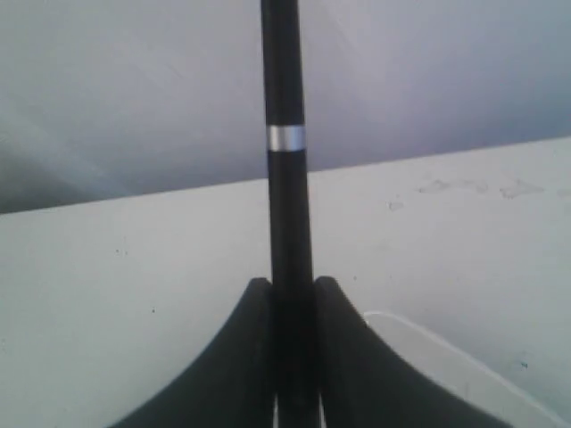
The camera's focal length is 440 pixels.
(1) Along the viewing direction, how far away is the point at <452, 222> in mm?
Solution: It's about 264 millimeters away.
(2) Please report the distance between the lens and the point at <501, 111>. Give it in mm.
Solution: 335 millimeters or so.
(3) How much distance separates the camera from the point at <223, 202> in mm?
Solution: Approximately 426 millimeters.
